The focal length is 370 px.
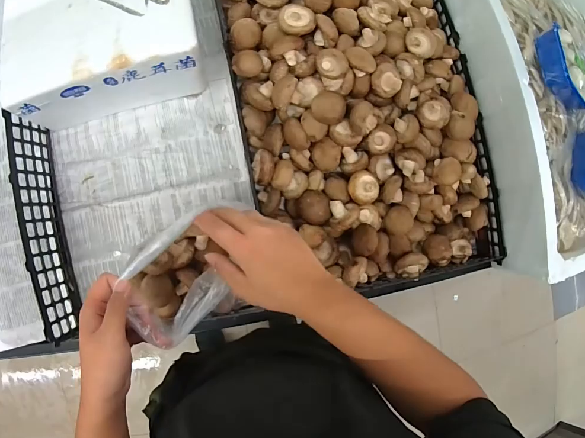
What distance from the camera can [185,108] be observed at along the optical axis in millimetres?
545

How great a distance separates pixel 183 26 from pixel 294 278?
314 millimetres

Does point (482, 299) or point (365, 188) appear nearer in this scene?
point (365, 188)

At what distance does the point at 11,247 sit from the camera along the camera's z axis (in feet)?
1.481

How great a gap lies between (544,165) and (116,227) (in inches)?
26.02

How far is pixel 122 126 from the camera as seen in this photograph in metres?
0.531

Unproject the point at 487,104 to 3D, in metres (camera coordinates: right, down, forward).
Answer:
(0.327, -0.196, 0.526)

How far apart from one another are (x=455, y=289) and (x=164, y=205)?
4.719 ft

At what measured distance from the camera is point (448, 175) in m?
0.508

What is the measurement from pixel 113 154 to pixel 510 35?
656mm

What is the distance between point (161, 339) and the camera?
0.332 metres

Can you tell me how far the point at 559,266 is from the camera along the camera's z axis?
1.489 feet

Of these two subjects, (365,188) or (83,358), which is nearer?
(83,358)

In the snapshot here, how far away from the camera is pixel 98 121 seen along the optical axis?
524mm

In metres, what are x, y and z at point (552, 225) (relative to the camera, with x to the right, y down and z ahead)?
(0.391, -0.003, 0.446)

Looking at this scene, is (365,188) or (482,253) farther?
(482,253)

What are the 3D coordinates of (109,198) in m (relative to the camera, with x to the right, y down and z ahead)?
(-0.286, -0.038, 0.526)

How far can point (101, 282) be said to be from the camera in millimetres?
318

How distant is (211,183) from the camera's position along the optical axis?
552 mm

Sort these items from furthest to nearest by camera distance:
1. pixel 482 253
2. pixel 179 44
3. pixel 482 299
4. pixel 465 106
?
pixel 482 299
pixel 482 253
pixel 465 106
pixel 179 44

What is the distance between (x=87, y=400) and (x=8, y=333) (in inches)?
11.81

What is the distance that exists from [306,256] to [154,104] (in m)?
0.367

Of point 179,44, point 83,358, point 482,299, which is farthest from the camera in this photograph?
point 482,299
